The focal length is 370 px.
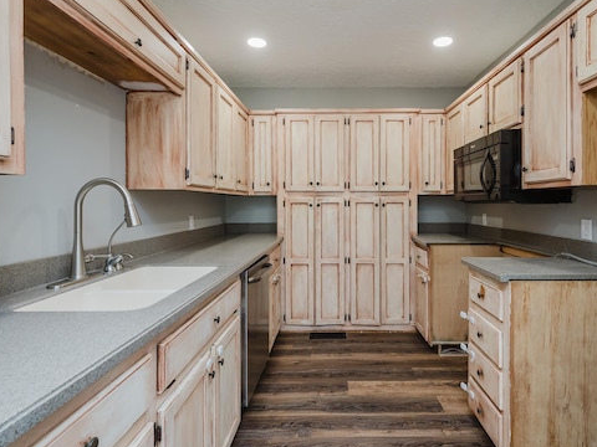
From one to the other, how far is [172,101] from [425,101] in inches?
114

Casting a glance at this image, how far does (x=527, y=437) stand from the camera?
1.63 meters

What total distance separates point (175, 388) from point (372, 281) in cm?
268

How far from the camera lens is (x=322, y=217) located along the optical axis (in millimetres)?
3716

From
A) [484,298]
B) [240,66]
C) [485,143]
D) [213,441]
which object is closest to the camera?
[213,441]

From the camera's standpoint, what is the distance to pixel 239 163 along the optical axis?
3.47 m

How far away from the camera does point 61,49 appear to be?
5.34 ft

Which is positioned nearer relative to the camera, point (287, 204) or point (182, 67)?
point (182, 67)

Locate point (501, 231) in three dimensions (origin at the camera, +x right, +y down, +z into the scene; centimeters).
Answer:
(181, 7, 312)

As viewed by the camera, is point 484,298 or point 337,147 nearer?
point 484,298

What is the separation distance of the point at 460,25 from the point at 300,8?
1192mm

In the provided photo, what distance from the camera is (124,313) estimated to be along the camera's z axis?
3.85ft

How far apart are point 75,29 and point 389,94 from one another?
3.28 metres

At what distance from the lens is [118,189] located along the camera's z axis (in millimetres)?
1692

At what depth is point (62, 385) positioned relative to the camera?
709 mm

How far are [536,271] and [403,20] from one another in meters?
1.95

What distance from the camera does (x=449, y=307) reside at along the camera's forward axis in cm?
310

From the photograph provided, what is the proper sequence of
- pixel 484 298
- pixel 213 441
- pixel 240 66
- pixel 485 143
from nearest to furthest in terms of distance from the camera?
pixel 213 441
pixel 484 298
pixel 485 143
pixel 240 66

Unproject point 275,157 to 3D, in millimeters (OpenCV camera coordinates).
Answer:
(-219, -673, 3784)

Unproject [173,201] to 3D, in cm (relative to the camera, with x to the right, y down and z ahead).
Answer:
(-92, -16, 286)

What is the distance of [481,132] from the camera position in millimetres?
2740

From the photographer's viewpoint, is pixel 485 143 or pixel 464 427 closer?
pixel 464 427

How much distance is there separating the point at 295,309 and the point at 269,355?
69 cm
